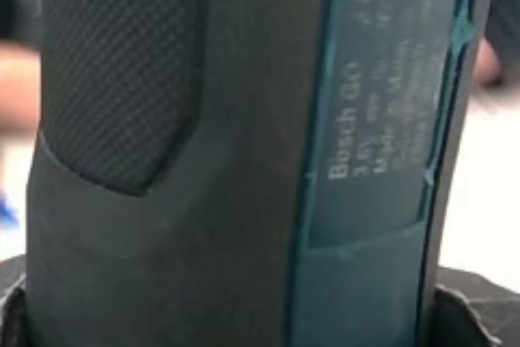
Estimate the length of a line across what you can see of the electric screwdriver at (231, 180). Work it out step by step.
True size ≈ 3.3 cm
Opposite edges: (31, 174), (445, 188)
Size in the image = √((445 − 31)² + (188 − 174)²) = 414 px
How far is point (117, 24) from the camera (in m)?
0.061
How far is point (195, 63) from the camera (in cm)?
5.9
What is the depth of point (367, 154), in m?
0.060
